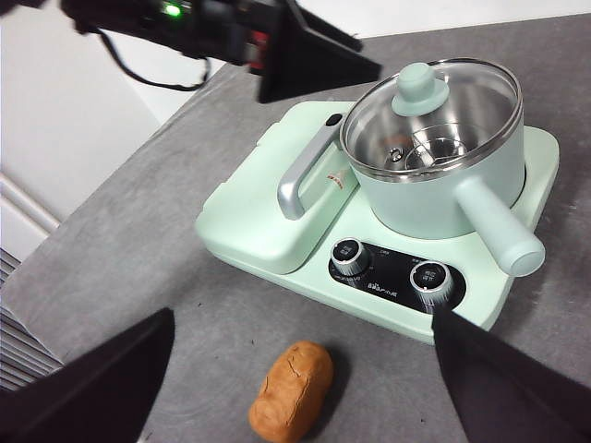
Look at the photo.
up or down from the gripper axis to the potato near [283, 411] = down
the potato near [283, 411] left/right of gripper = left
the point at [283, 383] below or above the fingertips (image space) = below
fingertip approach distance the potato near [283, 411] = 16.7 centimeters
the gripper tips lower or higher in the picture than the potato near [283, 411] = higher
